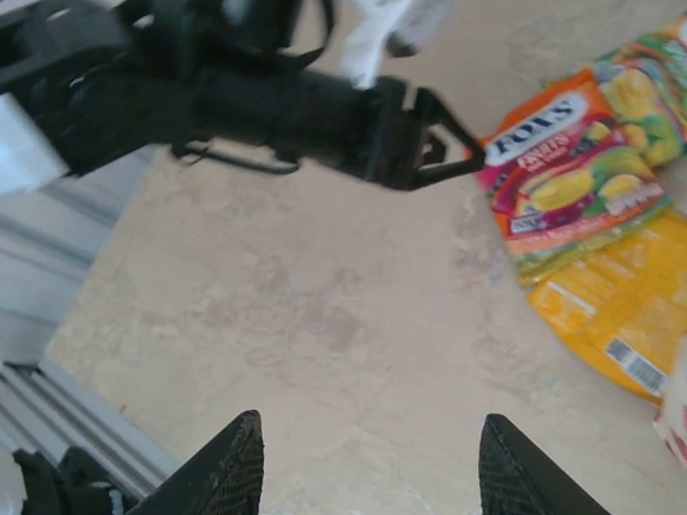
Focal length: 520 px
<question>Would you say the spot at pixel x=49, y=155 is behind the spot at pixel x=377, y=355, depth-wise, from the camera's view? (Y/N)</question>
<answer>N</answer>
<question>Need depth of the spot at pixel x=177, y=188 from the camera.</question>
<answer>72.0 cm</answer>
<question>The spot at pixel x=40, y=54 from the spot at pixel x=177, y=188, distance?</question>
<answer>49.1 cm</answer>
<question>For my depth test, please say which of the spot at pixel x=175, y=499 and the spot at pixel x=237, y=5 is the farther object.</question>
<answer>the spot at pixel x=237, y=5</answer>
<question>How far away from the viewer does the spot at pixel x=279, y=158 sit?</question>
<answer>33.9 cm</answer>
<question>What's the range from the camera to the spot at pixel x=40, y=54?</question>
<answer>23.7 cm</answer>
